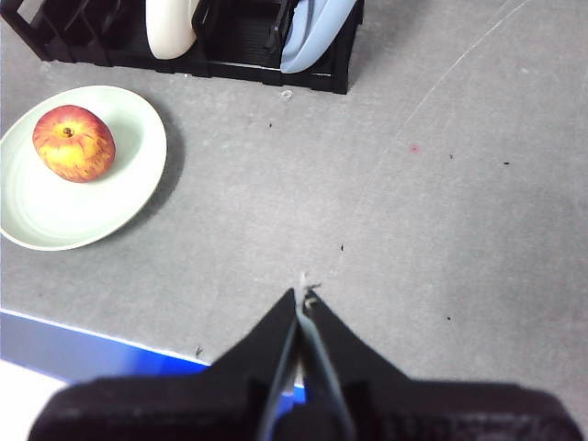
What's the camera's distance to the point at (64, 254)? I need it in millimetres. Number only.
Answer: 425
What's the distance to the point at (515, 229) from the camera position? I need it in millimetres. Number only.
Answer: 389
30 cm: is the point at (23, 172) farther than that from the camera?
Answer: Yes
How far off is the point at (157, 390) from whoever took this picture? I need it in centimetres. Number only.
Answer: 5.5
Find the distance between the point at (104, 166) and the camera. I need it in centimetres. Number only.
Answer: 42.9
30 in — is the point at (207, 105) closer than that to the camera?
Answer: Yes
